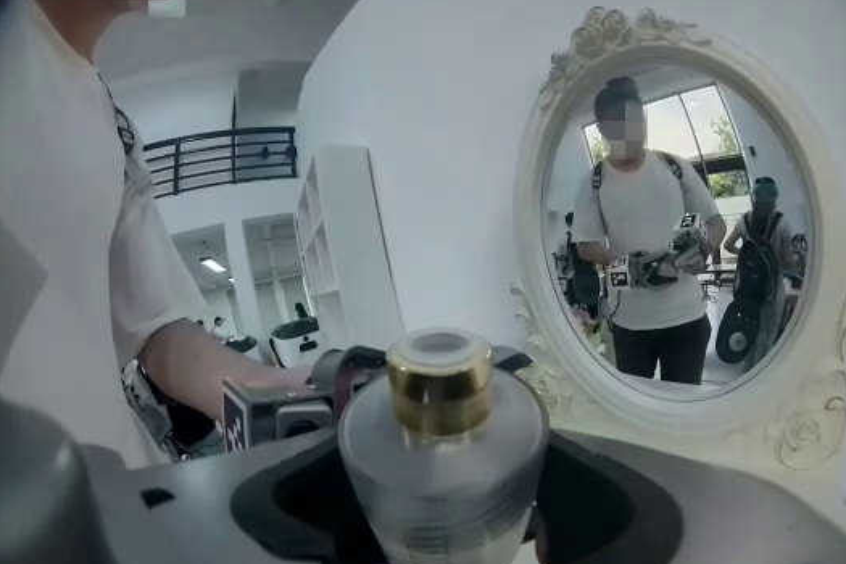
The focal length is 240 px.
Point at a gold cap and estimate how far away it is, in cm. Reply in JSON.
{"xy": [440, 382], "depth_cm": 5.7}
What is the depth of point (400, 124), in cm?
71.8
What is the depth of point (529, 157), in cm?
38.8
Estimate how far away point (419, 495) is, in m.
0.05
